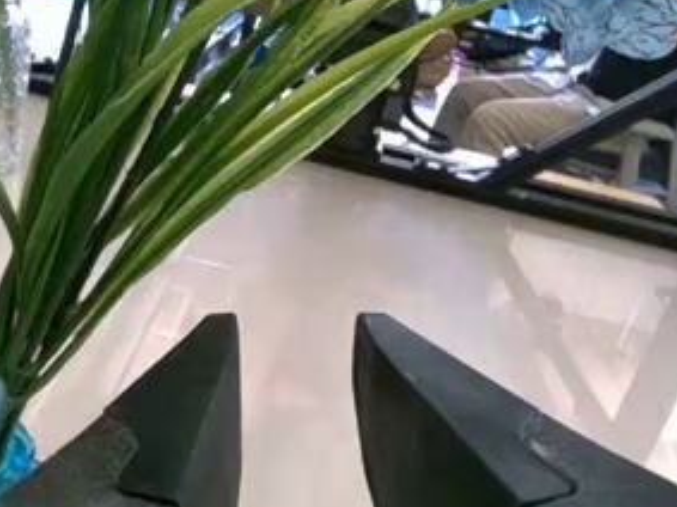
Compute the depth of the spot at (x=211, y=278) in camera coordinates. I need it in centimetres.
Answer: 51.4 centimetres
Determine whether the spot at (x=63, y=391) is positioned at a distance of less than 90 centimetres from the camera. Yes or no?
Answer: yes
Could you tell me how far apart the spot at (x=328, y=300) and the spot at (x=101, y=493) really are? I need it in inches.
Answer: 18.4 inches
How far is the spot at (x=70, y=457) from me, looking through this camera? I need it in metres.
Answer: 0.065 metres
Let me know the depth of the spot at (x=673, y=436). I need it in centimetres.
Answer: 48.1 centimetres
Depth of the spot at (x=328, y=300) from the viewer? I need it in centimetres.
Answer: 52.7 centimetres
